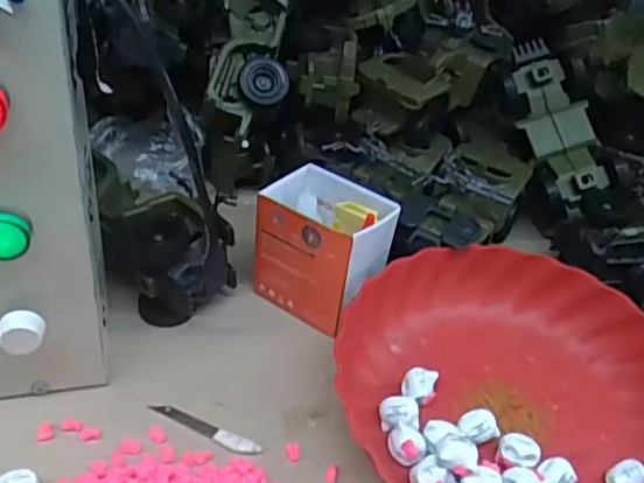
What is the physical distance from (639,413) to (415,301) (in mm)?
175

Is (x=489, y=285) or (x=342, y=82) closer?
(x=489, y=285)

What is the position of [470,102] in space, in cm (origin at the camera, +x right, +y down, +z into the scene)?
(15.4, -14.5, 69.6)

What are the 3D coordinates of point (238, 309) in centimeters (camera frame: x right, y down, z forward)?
(-6.8, 5.6, 54.9)

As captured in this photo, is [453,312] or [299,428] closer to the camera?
[299,428]

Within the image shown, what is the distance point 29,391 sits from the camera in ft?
1.471

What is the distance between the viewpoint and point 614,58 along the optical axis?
2.415 feet

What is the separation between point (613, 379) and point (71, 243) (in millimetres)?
387

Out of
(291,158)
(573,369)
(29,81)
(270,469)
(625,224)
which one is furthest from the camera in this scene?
(291,158)

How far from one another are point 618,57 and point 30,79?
2.062 ft

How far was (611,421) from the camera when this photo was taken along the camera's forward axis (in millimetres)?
473

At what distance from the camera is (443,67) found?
675 millimetres

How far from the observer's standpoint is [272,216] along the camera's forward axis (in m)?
0.504

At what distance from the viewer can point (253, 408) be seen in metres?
0.466

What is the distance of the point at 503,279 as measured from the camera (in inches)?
21.25

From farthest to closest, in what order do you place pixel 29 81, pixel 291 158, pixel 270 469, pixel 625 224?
pixel 291 158, pixel 625 224, pixel 270 469, pixel 29 81

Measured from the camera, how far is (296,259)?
0.511 meters

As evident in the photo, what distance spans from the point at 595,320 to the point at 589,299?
0.017 metres

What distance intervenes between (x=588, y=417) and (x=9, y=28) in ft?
1.430

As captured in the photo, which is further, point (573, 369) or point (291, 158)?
point (291, 158)

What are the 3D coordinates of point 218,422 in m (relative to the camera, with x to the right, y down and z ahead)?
(-0.070, 0.122, 0.451)

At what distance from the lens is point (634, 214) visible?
59.5 centimetres

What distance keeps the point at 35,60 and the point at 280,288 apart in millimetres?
269
